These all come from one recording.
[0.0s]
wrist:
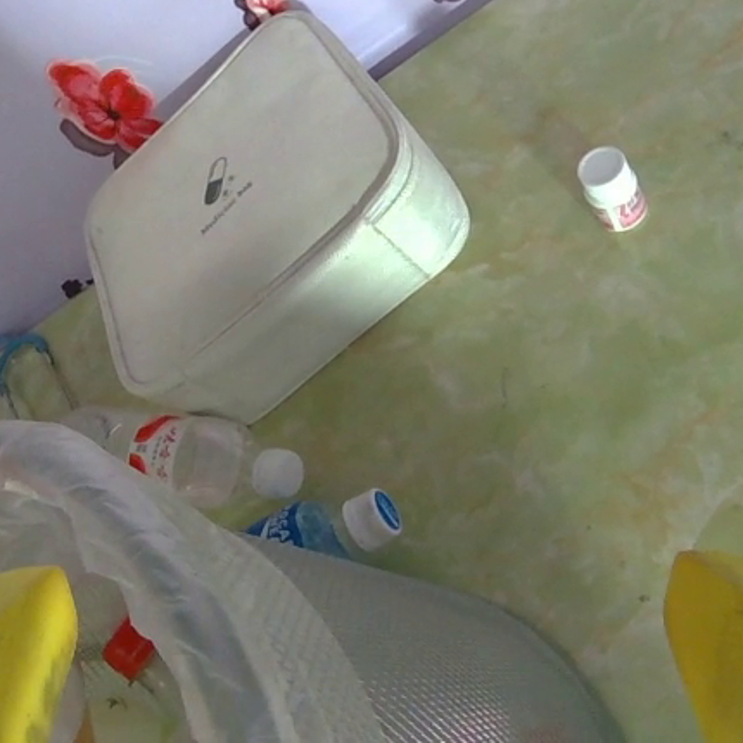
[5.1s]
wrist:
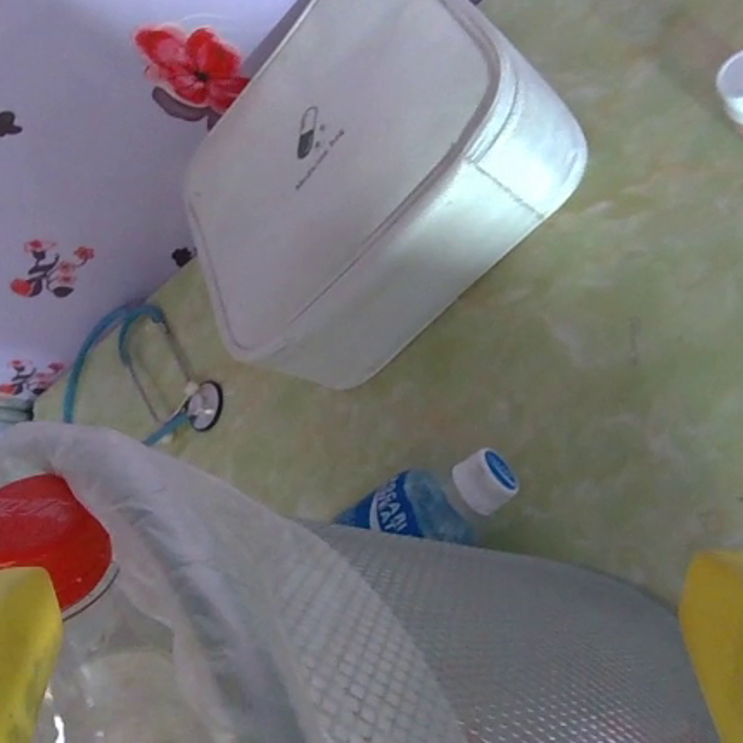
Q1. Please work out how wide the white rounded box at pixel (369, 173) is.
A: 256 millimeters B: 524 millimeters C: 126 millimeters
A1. A

